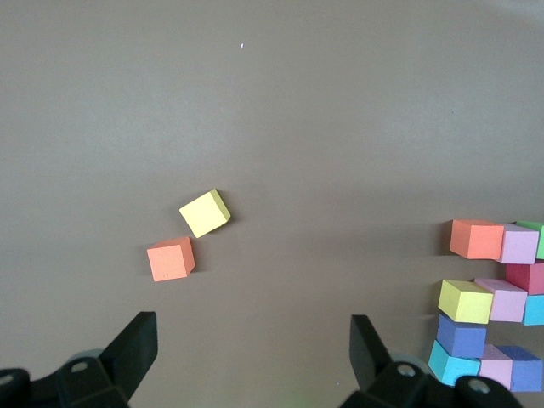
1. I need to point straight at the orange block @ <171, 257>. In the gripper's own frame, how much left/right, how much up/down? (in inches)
Move 6.7 in left and 2.3 in down.
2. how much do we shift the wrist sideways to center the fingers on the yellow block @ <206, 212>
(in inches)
Best guess: 4.2 in left.
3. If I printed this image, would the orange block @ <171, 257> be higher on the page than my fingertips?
Yes.
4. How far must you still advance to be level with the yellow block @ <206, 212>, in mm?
About 401 mm along the axis.
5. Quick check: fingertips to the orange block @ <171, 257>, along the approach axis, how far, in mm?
About 404 mm.
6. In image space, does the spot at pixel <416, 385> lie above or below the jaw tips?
The spot at pixel <416, 385> appears below the jaw tips in the image.
